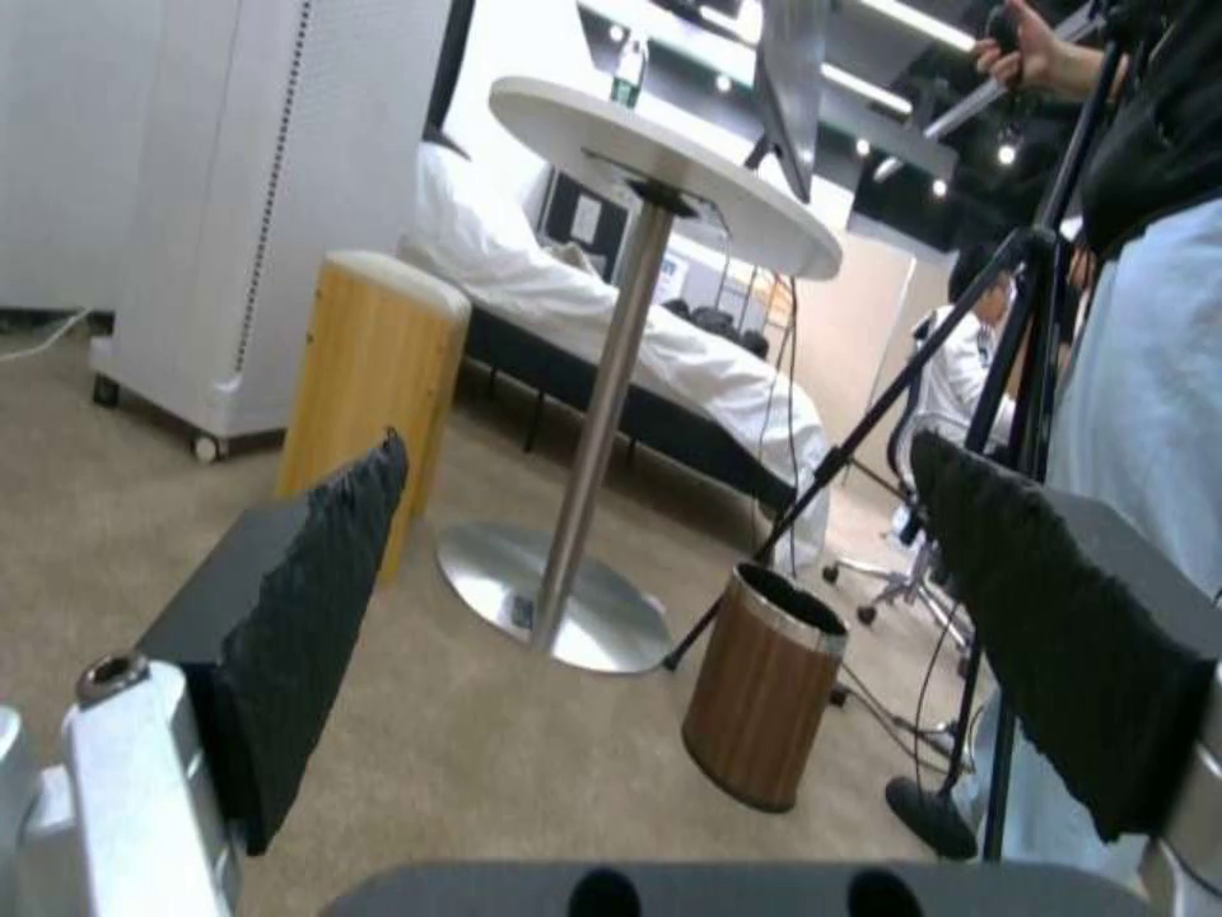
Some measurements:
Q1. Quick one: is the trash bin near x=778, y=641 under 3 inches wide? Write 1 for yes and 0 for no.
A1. 0

